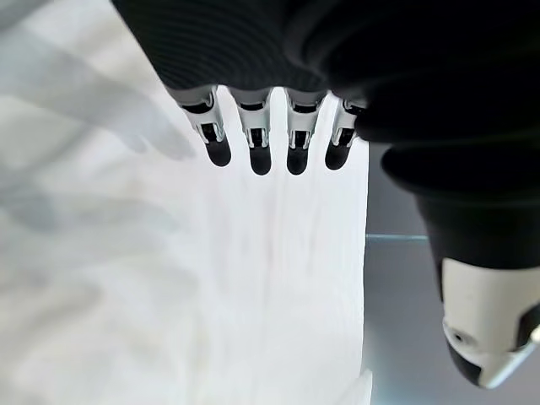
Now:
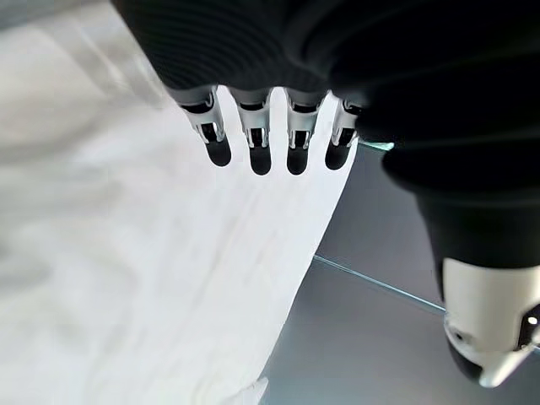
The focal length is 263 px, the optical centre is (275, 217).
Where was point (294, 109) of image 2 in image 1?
on the gripper
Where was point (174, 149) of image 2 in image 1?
[177, 139]
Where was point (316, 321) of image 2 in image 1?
[394, 299]
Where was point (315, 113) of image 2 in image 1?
on the gripper
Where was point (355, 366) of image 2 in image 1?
hidden
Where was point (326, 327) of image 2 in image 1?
[407, 302]
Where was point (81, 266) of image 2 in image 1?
[130, 282]
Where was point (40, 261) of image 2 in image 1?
[85, 285]
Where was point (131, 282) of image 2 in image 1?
[187, 291]
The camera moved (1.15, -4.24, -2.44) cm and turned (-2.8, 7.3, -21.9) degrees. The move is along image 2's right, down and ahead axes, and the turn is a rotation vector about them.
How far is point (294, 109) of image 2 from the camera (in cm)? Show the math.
Same point in image 1: it moves with the camera, so can't triangulate
Depth by eye ≈ 12.3 cm
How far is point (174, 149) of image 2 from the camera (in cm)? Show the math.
Same point in image 1: (177, 139)
Lens distortion: small
Without the rotation = (177, 139) rotated by (2.8, -7.3, 21.9) degrees = (178, 81)
Parallax in y = 81 - 149 = -68 px
Pixels from centre = 81 - 217 = -136 px
Depth = (focal length * move down - pixels from centre * move ahead) / parallax = (263 * (-4.24) - (-136) * (-2.44)) / (-68) = (-1115.12 - 331.84) / (-68) = -1446.96 / (-68) = 21.3 cm
